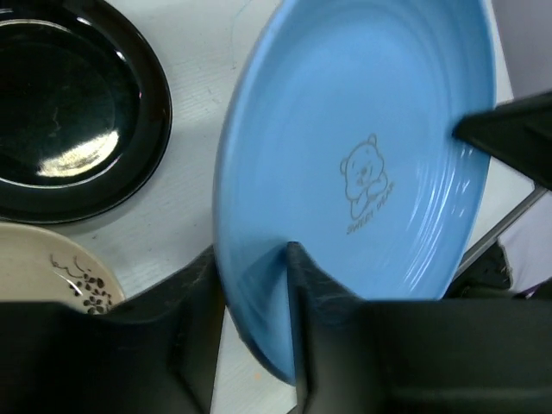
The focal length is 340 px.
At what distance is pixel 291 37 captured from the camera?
11.5 cm

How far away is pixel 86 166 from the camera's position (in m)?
0.221

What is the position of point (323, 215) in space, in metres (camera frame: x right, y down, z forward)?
(0.025, 0.002, 0.159)

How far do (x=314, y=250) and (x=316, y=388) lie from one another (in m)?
0.095

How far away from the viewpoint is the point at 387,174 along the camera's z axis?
18.7 centimetres

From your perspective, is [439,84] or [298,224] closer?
[298,224]

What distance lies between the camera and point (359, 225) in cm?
18.1

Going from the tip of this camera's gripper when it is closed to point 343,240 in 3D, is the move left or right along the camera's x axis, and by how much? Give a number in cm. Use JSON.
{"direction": "right", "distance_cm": 4.3}

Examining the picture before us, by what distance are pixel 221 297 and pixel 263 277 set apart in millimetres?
19

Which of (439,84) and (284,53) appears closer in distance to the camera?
(284,53)

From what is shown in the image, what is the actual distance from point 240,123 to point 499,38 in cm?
55.4

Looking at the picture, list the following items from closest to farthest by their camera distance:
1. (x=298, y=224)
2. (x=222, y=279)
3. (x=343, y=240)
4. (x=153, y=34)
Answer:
(x=222, y=279)
(x=298, y=224)
(x=343, y=240)
(x=153, y=34)

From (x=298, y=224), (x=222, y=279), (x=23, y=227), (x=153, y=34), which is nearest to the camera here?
(x=222, y=279)

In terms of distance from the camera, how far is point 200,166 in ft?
0.876

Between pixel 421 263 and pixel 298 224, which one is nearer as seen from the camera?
pixel 298 224

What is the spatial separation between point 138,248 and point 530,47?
1.925 ft

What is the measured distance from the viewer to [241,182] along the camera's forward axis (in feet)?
0.382

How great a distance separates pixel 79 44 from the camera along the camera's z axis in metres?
0.217

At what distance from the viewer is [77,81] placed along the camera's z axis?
8.59 inches

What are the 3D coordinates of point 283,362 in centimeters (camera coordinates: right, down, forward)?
(0.6, 6.2, 13.7)

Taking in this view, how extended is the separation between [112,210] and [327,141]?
16.5 cm

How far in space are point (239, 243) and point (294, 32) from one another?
7.5 cm

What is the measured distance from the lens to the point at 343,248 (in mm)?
175

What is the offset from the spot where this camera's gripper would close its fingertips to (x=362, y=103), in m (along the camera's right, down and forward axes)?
(0.049, -0.066, 0.008)

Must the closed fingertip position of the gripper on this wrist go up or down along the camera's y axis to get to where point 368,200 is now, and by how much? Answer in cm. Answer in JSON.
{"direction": "up", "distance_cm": 2.2}

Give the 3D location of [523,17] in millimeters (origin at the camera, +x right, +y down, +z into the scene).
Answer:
(357, -271, 472)

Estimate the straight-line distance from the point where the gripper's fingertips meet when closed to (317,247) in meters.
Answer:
0.030
